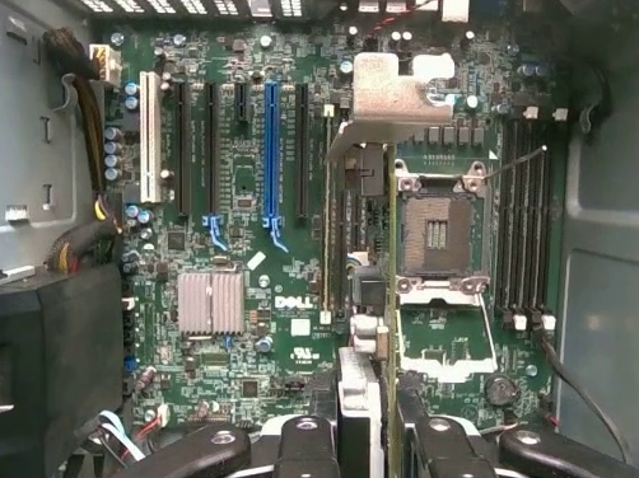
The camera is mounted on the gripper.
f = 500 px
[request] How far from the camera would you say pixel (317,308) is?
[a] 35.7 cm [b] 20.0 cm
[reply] a
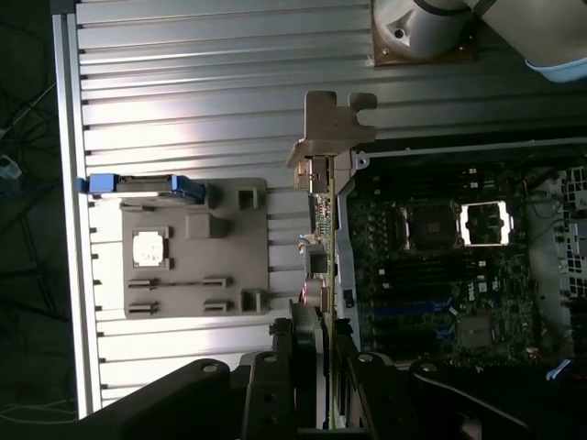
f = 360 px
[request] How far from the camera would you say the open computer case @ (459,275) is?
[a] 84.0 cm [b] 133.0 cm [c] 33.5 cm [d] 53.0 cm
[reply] d
